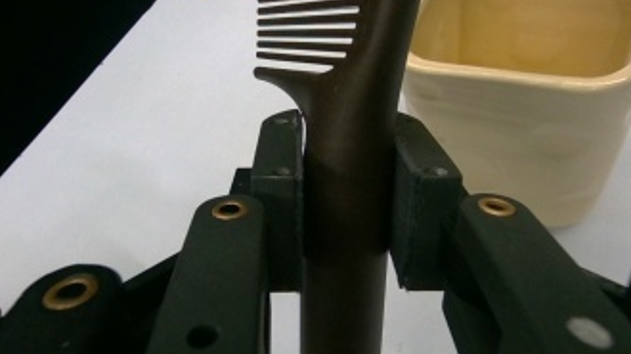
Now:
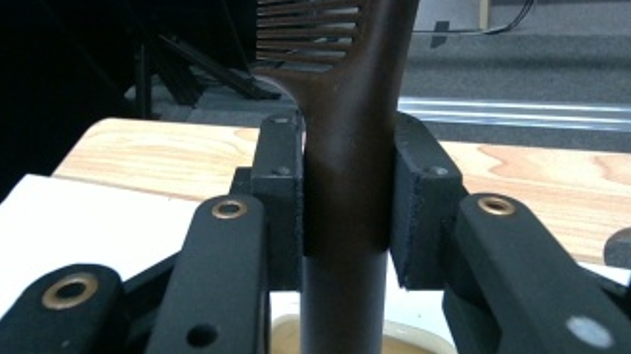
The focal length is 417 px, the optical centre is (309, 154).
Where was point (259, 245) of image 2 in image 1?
on the gripper
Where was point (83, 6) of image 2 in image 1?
out of view
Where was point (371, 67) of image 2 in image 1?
moved
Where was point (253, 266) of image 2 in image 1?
on the gripper
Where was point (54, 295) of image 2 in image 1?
on the gripper
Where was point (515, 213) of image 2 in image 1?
on the gripper
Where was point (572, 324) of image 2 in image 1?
on the gripper
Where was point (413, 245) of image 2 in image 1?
on the gripper
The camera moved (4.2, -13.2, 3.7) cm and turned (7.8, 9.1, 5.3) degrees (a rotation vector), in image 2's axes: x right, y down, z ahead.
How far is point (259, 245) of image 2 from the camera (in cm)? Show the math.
In image 1: it moves with the camera, so can't triangulate
Estimated depth ≈ 6.7 cm
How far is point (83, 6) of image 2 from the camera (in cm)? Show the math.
In image 1: out of view, so can't triangulate
Estimated depth ≈ 118.0 cm
